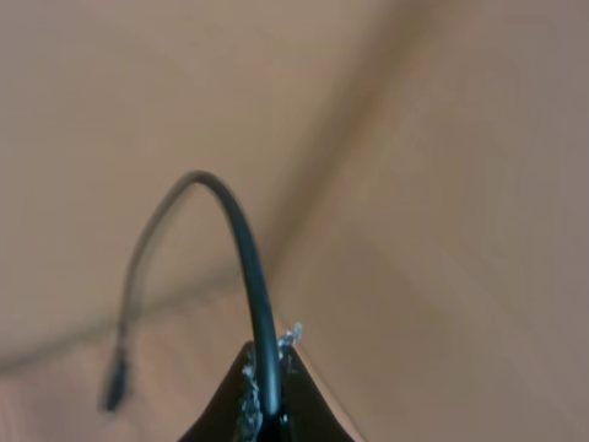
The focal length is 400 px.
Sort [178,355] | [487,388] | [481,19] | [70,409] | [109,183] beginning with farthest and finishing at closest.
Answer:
1. [178,355]
2. [70,409]
3. [487,388]
4. [109,183]
5. [481,19]

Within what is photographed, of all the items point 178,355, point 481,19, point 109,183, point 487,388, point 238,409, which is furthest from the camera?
point 178,355

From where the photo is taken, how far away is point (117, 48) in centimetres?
30.8

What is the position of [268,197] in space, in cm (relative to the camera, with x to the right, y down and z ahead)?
(-3.9, -3.5, 57.9)

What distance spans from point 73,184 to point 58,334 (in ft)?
0.85

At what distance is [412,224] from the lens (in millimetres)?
460

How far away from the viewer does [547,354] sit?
0.38m

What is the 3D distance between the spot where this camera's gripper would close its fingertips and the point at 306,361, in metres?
0.60

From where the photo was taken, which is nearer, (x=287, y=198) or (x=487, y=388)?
(x=487, y=388)

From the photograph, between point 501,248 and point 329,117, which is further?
point 329,117

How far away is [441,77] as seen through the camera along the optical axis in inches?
15.94

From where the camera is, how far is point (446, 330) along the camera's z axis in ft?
1.49

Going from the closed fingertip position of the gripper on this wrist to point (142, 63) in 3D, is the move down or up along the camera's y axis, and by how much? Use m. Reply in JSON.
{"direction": "up", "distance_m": 0.167}

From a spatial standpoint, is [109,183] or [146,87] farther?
[109,183]

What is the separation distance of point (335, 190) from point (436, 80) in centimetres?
18.6

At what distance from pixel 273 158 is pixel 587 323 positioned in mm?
366

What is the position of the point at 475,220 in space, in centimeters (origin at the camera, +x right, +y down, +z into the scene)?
(17.9, -0.1, 40.5)

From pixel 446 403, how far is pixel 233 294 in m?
0.37

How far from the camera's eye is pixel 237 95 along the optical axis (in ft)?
1.35

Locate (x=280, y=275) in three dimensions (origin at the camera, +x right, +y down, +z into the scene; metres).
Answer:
(-0.025, 0.091, 0.666)

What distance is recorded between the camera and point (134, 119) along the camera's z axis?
1.193ft

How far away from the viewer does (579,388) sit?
36.3cm

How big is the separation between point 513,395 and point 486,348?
0.05 m

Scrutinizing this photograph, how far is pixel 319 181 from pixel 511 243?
25.3 centimetres

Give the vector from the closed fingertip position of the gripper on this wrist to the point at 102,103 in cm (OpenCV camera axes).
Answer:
(-16.0, -13.5, 23.9)

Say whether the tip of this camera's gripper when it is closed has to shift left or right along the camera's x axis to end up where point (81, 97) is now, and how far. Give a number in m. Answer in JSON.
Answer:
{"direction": "left", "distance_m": 0.171}

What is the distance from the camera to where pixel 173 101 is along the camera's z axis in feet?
1.23
